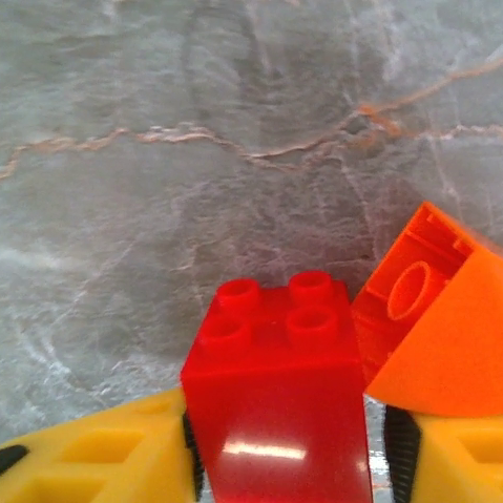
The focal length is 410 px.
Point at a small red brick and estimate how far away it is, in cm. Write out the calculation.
Location: (276, 378)
Opposite edges: (185, 397), (364, 386)
Apparent size = √((364 − 185)² + (397 − 386)²) = 179 px
Real size ≈ 3.1 cm
Depth = focal length × real size / apparent size = 410 × 3.1 / 179 = 7.1 cm
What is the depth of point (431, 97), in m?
0.083
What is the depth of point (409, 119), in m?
0.085
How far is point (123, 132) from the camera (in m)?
0.087
